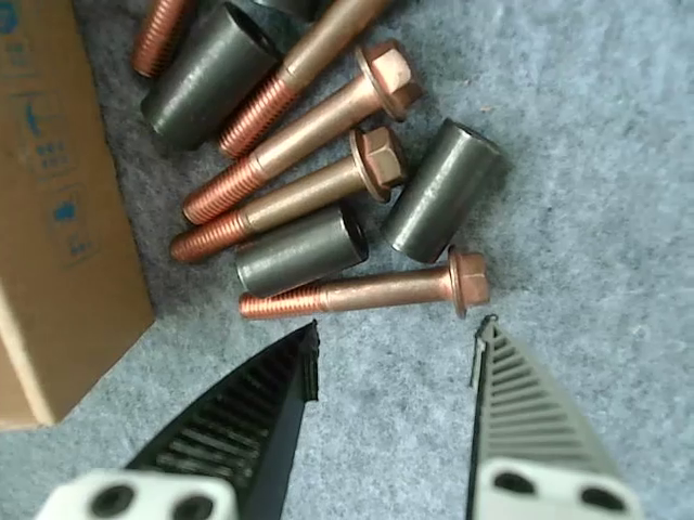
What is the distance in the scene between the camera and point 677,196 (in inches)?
5.00

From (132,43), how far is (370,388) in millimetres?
124

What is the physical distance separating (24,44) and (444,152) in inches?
3.92

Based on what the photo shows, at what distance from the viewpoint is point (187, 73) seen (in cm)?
12.0

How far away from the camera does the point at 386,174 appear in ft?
0.39

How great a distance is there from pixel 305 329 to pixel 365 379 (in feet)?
0.16

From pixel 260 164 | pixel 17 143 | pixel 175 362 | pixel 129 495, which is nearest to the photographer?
pixel 129 495

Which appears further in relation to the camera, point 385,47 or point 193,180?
point 193,180

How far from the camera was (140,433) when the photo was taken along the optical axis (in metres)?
0.19

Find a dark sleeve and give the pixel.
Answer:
(301, 252)

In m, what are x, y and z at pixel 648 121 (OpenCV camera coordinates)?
(0.075, -0.034, 0.121)

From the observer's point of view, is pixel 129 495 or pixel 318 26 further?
pixel 318 26

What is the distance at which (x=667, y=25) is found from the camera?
113mm

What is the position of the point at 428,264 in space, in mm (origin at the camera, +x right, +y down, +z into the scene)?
(24, 2, 143)

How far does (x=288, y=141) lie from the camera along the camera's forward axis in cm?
12.6

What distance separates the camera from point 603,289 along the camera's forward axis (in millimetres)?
139

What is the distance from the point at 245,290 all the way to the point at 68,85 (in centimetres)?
7.4

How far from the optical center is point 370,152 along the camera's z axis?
0.391 ft
